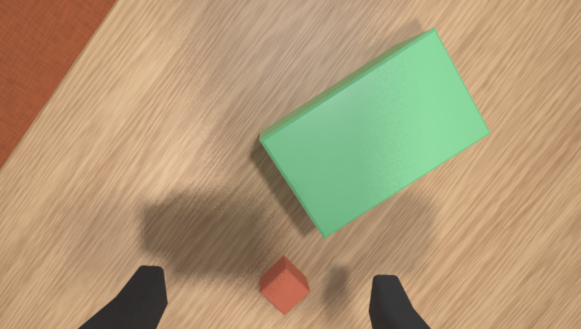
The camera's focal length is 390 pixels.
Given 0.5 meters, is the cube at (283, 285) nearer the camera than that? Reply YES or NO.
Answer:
YES.
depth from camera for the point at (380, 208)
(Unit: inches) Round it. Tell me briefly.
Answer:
The range from the camera to the point at (380, 208) is 9 inches.
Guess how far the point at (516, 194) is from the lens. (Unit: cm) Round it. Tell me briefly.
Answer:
The point at (516, 194) appears at a camera distance of 22 centimeters.
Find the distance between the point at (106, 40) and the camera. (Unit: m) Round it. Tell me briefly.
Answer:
Looking through the camera, the point at (106, 40) is about 0.19 meters away.
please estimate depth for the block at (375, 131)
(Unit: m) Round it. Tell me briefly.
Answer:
The camera is separated from the block at (375, 131) by 0.16 meters.
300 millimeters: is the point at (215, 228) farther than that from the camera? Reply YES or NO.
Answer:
NO.
